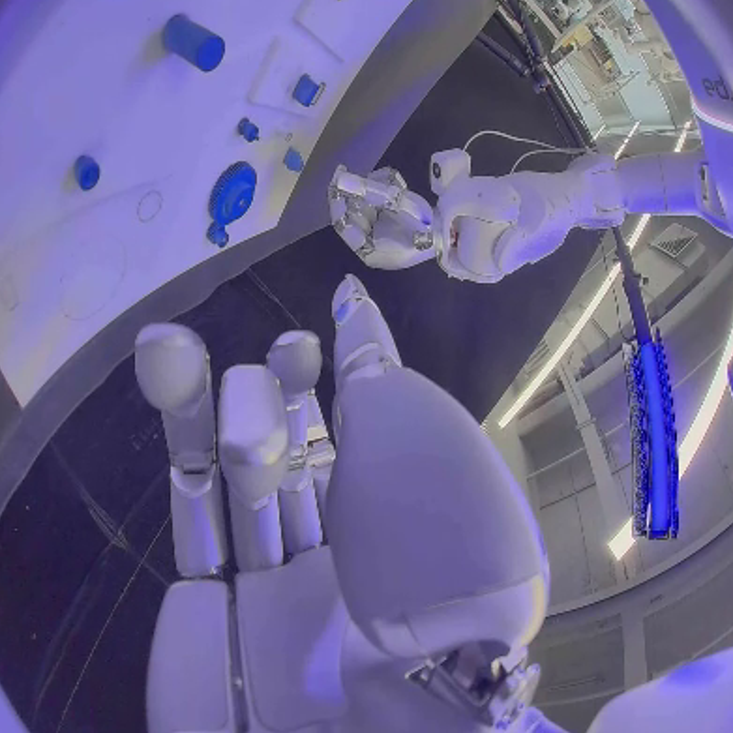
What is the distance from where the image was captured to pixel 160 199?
14.6 cm

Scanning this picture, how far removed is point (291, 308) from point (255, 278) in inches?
6.45

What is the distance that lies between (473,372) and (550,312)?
1.691 ft

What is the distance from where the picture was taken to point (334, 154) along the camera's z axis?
394 millimetres

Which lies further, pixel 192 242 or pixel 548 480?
pixel 548 480

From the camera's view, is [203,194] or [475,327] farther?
[475,327]

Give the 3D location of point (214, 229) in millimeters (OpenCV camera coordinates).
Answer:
(-163, -122, 232)

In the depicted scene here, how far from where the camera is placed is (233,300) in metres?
0.78

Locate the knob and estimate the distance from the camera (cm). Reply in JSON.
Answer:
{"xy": [233, 188], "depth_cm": 20.9}

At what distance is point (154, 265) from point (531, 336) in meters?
1.46

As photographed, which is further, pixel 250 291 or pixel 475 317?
pixel 475 317

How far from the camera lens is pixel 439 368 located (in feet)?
4.06

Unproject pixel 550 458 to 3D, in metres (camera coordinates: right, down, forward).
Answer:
(2.037, 0.778, 2.276)

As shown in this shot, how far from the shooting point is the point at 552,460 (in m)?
2.25

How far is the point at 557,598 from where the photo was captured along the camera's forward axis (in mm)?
1556

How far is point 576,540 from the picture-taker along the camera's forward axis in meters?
1.75

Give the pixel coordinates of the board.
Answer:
[111,94]

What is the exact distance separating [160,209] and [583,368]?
136.43 inches

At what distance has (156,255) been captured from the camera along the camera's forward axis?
17.9 centimetres
